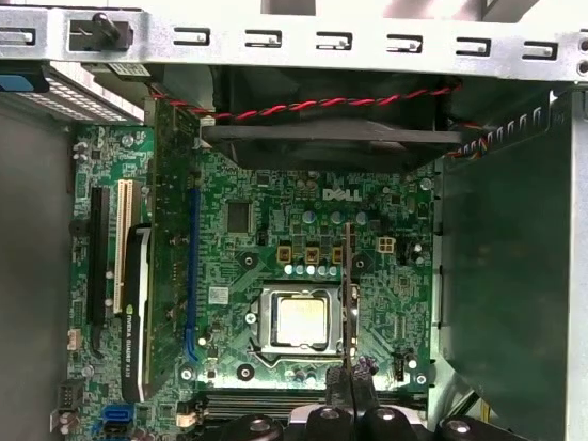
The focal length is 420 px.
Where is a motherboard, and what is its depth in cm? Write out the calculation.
Pixel: (243, 314)
Edge pixels: (71, 280), (432, 295)
Span in the image = sqrt((432 - 71)**2 + (295 - 280)**2) = 361 px
Physical span ~ 24.4 cm
Depth = focal length * physical span / span in the image = 420 * 24.4 / 361 = 28.4 cm
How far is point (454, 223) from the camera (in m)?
0.273
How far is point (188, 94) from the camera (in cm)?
17.6
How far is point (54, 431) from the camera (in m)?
0.269
